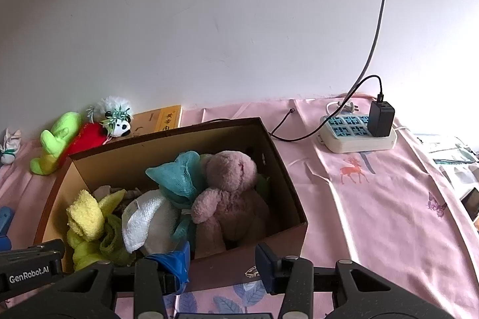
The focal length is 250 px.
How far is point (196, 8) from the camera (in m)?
0.436
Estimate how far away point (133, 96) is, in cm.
57.9
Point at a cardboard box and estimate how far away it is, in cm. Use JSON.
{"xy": [121, 165], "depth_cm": 38.3}
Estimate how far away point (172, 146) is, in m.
0.376
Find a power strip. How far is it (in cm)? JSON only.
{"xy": [344, 134], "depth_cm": 43.8}
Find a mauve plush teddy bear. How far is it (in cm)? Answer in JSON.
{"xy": [229, 210], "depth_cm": 28.2}
